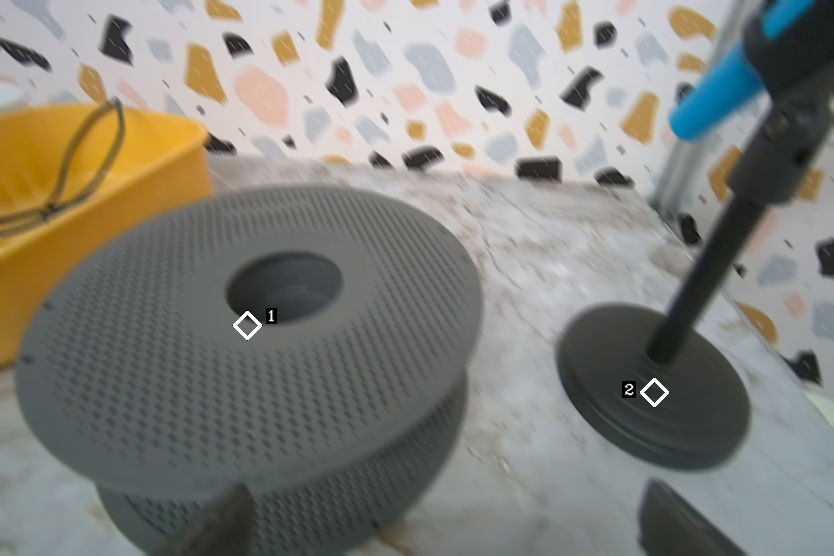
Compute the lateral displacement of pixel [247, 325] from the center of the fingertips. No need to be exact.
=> 9cm left.
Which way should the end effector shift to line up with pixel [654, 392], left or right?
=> Right.
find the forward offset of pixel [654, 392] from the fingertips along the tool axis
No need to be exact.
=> 12cm.
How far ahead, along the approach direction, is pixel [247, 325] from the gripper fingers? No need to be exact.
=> 9cm.
